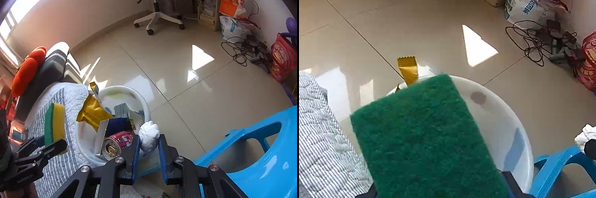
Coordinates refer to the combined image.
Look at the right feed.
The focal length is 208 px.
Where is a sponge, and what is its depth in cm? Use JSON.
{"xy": [429, 164], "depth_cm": 9.6}
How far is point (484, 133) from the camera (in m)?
0.300
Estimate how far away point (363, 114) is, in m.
0.099
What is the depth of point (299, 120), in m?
0.208
